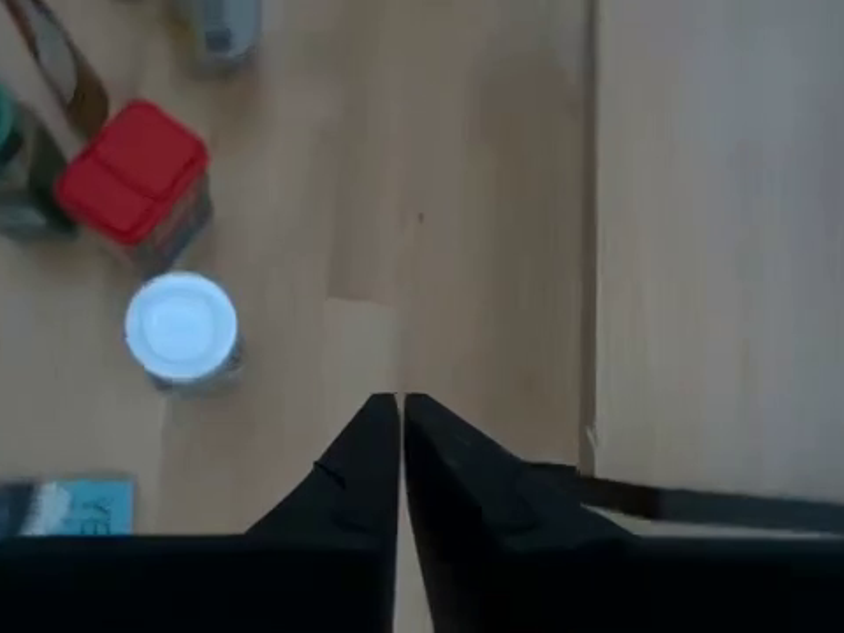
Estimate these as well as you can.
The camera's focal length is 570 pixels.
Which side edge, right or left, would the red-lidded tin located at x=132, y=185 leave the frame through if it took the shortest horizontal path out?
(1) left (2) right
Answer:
(1)
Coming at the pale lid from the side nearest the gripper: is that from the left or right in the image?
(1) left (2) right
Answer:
(2)
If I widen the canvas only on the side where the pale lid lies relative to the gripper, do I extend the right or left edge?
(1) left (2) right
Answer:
(1)
